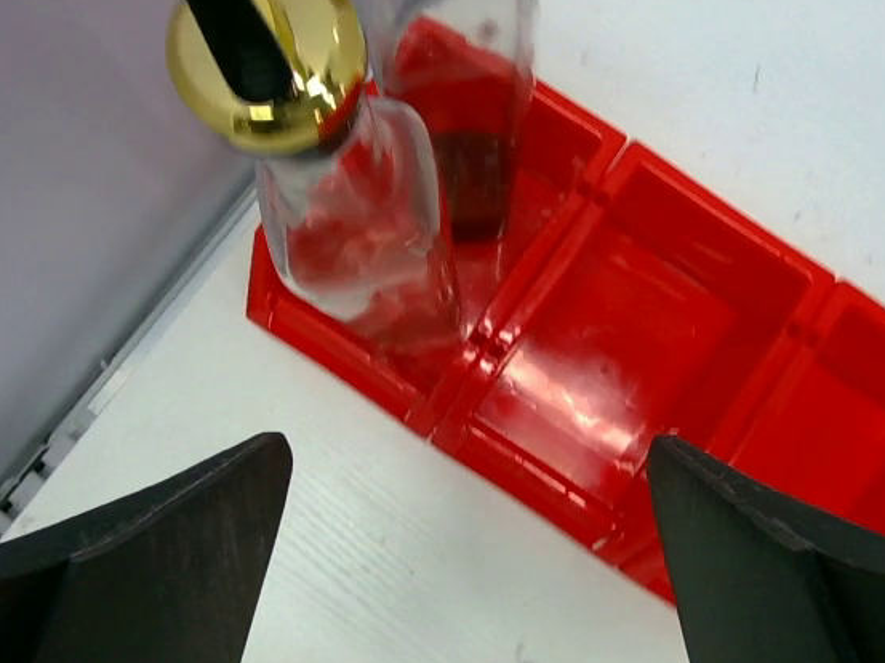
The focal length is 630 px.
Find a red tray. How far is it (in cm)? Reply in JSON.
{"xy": [637, 314], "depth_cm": 36.7}
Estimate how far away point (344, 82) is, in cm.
12.2
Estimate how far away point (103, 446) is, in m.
0.357
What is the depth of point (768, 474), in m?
0.361
